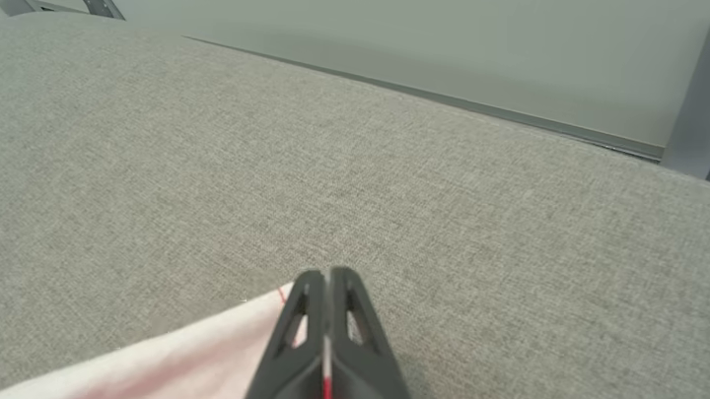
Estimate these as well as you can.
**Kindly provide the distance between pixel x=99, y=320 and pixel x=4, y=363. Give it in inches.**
1.6 inches

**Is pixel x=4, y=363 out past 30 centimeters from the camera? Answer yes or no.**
No

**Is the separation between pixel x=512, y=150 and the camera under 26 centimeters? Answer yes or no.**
Yes

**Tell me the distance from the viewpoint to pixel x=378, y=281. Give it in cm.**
15.4 centimeters

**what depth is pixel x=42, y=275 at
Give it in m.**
0.183 meters

